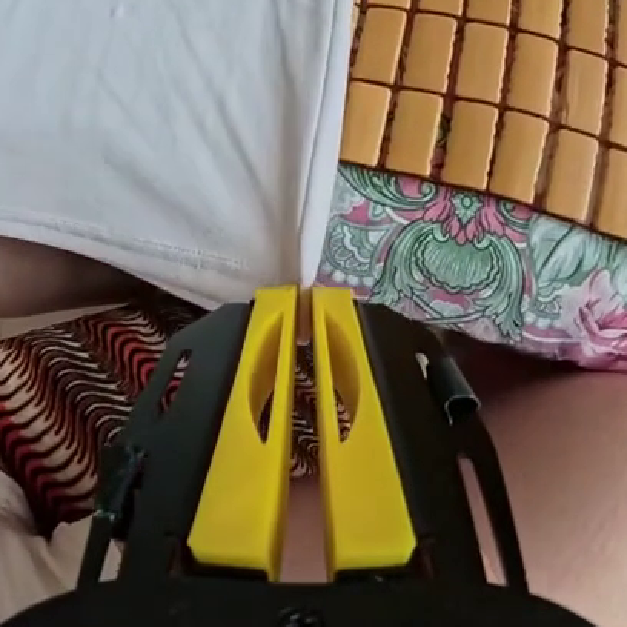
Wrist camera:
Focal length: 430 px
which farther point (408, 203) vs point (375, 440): point (408, 203)
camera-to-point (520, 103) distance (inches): 6.6
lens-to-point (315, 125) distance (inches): 7.1
